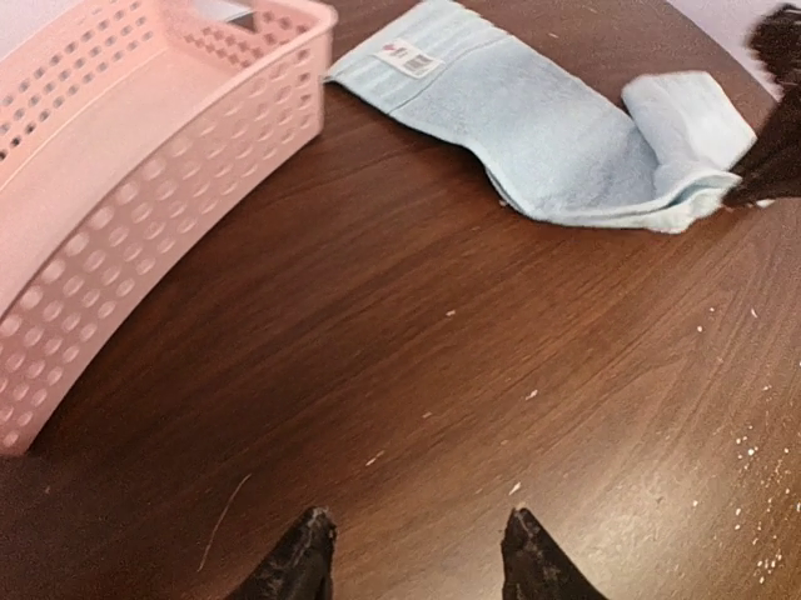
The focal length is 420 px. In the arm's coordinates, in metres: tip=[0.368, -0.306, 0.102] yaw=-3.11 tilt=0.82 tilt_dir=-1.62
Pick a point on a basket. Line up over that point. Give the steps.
Basket: pixel (150, 188)
Where the gripper would land: (396, 506)
Gap right in the picture ≈ -0.111 m
Gap up in the picture ≈ 0.120 m
Picture right, in the arm's axes = (cos(yaw), sin(yaw)) = (cos(-3.11), sin(-3.11)) = (-1.000, -0.032)
Picture up, in the arm's axes = (-sin(yaw), cos(yaw)) = (0.032, -1.000)
Move = gap right · picture right + gap up · picture up = -0.111 · (-1.000, -0.032) + 0.120 · (0.032, -1.000) = (0.115, -0.116) m
Goal = tip + move = (0.368, -0.306) + (0.115, -0.116) = (0.483, -0.422) m
Length of the move = √(0.115² + (-0.116)²) = 0.163 m
Lined up to begin with (within 0.02 m)? 0.163 ≥ 0.02, so no
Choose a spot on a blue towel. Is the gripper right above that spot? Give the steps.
Blue towel: pixel (565, 138)
Where the gripper would land: (396, 506)
Gap right in the picture ≈ 0.110 m
Gap up in the picture ≈ 0.224 m
Picture right, in the arm's axes = (cos(yaw), sin(yaw)) = (cos(-3.11), sin(-3.11)) = (-1.000, -0.032)
Picture up, in the arm's axes = (-sin(yaw), cos(yaw)) = (0.032, -1.000)
Move = gap right · picture right + gap up · picture up = 0.110 · (-1.000, -0.032) + 0.224 · (0.032, -1.000) = (-0.103, -0.228) m
Goal = tip + move = (0.368, -0.306) + (-0.103, -0.228) = (0.265, -0.534) m
Length of the move = √((-0.103)² + (-0.228)²) = 0.250 m
Lined up (within 0.02 m)? 0.250 ≥ 0.02, so no
